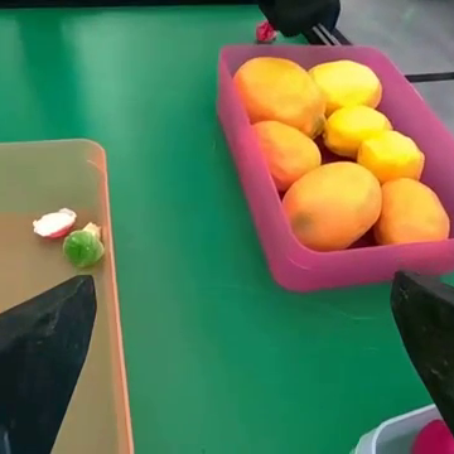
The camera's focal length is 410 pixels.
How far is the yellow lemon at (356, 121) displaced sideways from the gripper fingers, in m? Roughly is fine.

0.14m to the right

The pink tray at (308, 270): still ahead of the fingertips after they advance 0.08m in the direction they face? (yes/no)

Yes

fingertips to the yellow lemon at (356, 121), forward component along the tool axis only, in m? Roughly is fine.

0.30m

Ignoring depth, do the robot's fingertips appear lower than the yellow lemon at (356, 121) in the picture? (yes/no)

Yes

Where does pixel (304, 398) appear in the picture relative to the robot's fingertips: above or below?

Below

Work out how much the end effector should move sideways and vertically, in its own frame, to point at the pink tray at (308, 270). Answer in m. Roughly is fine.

0.07m to the right; 0.08m down

